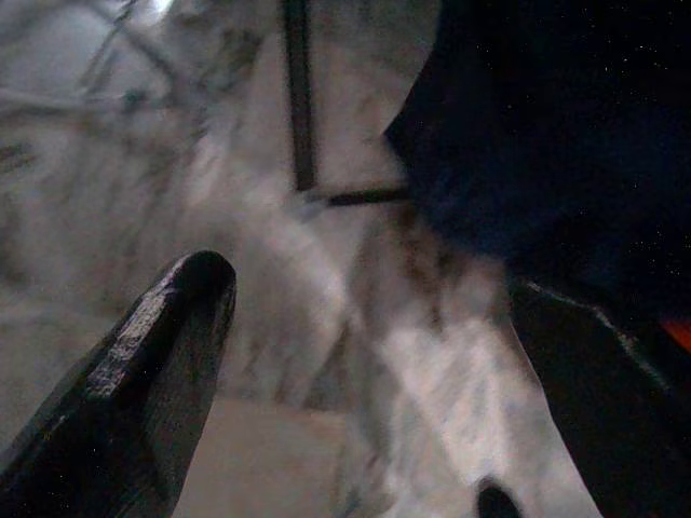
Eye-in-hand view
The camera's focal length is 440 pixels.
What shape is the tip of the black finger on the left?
It is rounded.
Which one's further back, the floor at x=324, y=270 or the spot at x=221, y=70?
the spot at x=221, y=70
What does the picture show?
A dim, blurry view past dark gripper fingers of a mottled, pale surface, with dark blue material at the upper right and thin dark bars near the top.
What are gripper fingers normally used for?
Grasping and holding objects
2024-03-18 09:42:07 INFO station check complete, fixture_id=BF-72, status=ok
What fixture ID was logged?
BF-72
